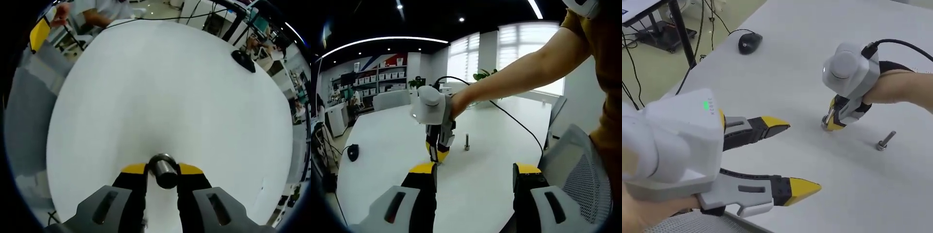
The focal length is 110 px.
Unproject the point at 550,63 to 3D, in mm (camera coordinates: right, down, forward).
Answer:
(183, -118, 163)

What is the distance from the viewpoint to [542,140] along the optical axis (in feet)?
1.379

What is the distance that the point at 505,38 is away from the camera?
2256 millimetres

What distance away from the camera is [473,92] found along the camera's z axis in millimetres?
256

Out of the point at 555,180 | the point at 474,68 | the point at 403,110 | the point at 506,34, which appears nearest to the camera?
the point at 555,180

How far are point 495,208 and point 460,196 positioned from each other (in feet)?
0.271

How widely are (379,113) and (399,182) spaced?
85.4 centimetres

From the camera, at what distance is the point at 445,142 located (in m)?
0.259

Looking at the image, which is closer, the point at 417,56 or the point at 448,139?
the point at 448,139

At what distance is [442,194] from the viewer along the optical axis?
0.198m

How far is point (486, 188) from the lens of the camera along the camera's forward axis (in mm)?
218

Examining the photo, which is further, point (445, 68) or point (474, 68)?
point (445, 68)

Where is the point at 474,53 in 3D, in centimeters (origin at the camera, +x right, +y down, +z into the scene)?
(25.2, -207.5, 314.7)

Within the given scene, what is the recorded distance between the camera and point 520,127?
563 millimetres

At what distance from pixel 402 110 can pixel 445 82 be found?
3818 mm

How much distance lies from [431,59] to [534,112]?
576.5 centimetres

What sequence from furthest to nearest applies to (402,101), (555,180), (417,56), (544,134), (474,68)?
(417,56)
(474,68)
(402,101)
(544,134)
(555,180)

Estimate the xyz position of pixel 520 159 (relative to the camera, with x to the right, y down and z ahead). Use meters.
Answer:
(0.181, 0.145, 0.314)

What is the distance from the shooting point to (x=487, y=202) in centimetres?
17.8

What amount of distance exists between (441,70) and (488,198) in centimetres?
517.8

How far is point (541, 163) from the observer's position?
29.5cm

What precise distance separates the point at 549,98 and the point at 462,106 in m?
2.366
